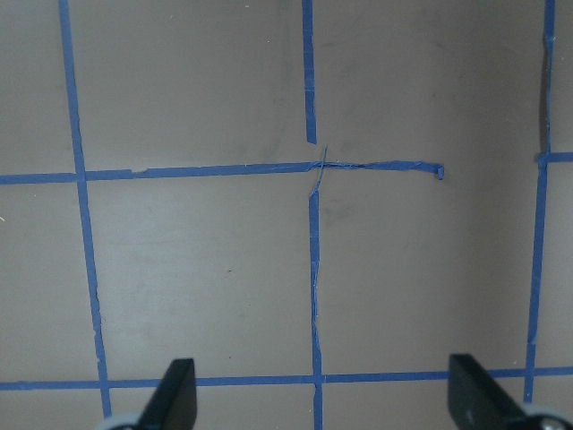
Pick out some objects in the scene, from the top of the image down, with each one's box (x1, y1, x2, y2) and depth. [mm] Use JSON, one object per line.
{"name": "blue tape", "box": [302, 0, 318, 144], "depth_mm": 427}
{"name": "blue tape", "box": [543, 0, 555, 152], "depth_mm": 407}
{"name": "blue tape", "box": [58, 0, 112, 417], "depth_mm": 469}
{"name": "blue tape", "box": [309, 149, 326, 430], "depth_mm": 437}
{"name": "blue tape", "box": [540, 152, 573, 163], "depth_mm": 426}
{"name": "blue tape", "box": [86, 160, 444, 181], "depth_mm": 429}
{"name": "blue tape", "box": [0, 173, 78, 185], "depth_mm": 437}
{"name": "blue tape", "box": [535, 366, 573, 376], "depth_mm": 465}
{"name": "blue tape", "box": [488, 369, 526, 378], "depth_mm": 466}
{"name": "blue tape", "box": [325, 372, 449, 383], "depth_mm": 467}
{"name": "blue tape", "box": [197, 375, 314, 386], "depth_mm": 470}
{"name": "blue tape", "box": [107, 379, 160, 389], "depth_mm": 474}
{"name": "blue tape", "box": [0, 381, 99, 391], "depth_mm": 476}

